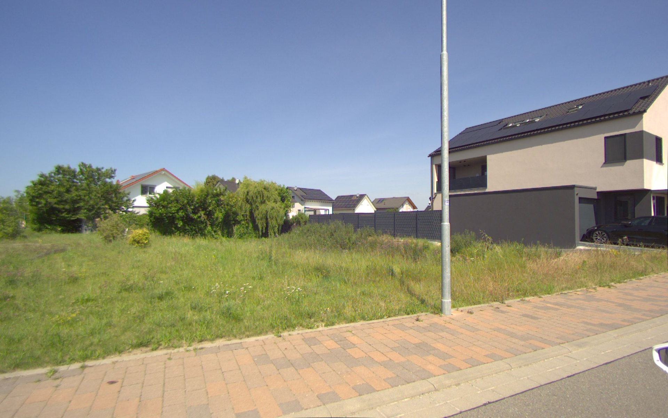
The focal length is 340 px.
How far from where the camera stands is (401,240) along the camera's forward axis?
23.8 metres

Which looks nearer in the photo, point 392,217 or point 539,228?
point 539,228

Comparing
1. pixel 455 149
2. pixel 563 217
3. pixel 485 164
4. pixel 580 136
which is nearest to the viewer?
pixel 563 217

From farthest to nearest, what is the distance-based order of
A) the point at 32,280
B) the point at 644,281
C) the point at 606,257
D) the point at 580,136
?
the point at 580,136 > the point at 606,257 > the point at 644,281 > the point at 32,280

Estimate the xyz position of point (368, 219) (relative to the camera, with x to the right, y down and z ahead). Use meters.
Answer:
(2.96, 0.73, 31.29)

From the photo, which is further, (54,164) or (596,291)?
(54,164)

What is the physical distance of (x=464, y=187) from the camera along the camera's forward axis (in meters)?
25.5

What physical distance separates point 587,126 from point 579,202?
4028mm

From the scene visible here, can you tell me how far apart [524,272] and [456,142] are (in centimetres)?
2082

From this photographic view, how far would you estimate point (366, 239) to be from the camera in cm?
2743

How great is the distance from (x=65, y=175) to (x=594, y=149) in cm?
3941

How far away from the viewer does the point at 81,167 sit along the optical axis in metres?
32.0

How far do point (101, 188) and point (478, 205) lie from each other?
32795 mm

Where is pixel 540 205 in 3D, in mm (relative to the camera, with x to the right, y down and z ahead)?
(11017, -319, 18537)

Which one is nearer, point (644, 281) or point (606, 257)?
point (644, 281)

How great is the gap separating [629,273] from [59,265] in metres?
14.1

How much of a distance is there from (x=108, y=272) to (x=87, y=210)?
2807 cm

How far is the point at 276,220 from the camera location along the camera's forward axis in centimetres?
3899

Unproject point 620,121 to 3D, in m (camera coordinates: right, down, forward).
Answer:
(14.62, -4.47, 17.65)

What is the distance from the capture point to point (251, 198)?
3917 cm

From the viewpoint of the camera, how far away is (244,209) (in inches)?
1614

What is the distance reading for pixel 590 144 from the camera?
61.4 feet

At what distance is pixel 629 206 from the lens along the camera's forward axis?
1830 cm
